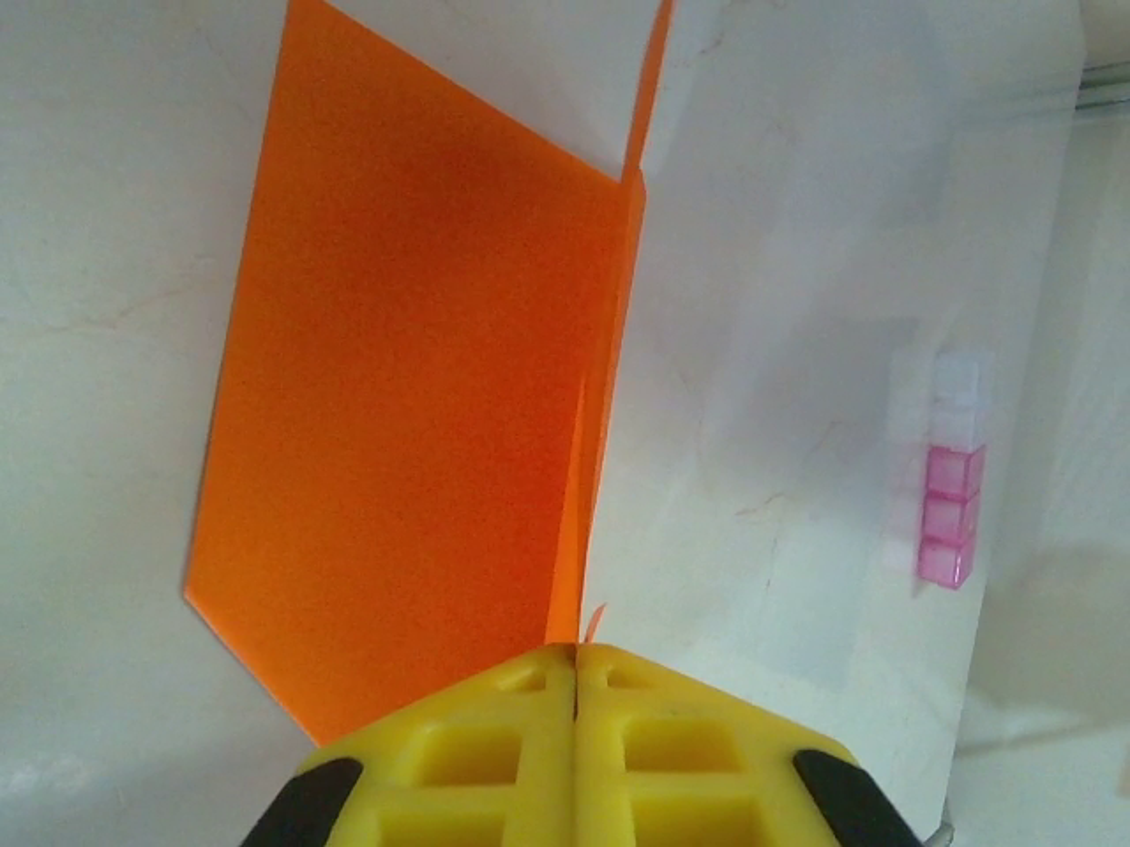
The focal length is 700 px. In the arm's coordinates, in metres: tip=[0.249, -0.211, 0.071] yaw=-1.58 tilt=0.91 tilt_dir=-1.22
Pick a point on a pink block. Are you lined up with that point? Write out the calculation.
Pink block: at (949, 512)
Spot straight below the gripper: (354, 582)
Gap right in the picture ≈ 0.381 m
Gap up in the picture ≈ -0.074 m, after correcting for the viewing angle (in raw pixels, the point is above the landing spot)
Picture right, in the arm's axes = (cos(yaw), sin(yaw)) = (cos(-1.58), sin(-1.58)) = (-0.009, -1.000)
Picture up, in the arm's axes = (-sin(yaw), cos(yaw)) = (1.000, -0.009)
Move = gap right × picture right + gap up × picture up = 0.381 × (-0.009, -1.000) + (-0.074) × (1.000, -0.009) = (-0.077, -0.380) m
Target = tip + move = (0.249, -0.211) + (-0.077, -0.380) = (0.172, -0.591) m
Distance to move = √((-0.077)² + (-0.380)²) = 0.388 m
Lined up (within 0.02 m)? 0.388 ≥ 0.02, so no
